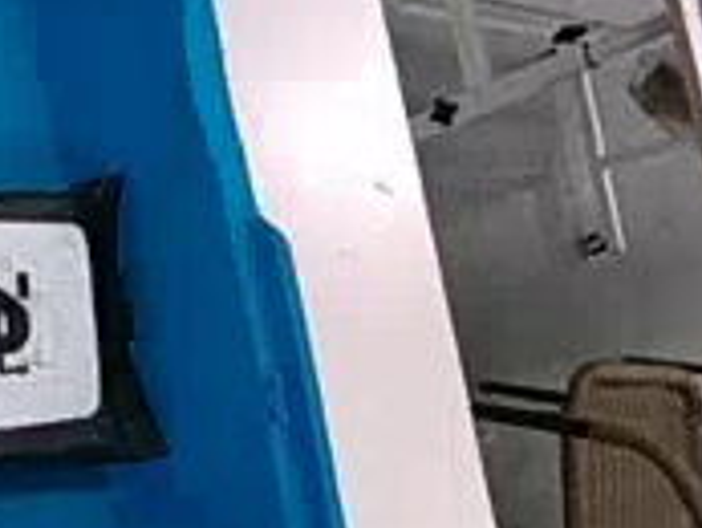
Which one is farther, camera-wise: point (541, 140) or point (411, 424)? point (541, 140)
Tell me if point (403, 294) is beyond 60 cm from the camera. no
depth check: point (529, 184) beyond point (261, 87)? yes
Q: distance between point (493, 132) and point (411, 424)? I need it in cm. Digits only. 168.8
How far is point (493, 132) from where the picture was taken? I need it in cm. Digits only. 203.8
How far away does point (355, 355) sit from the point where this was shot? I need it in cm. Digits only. 39.5
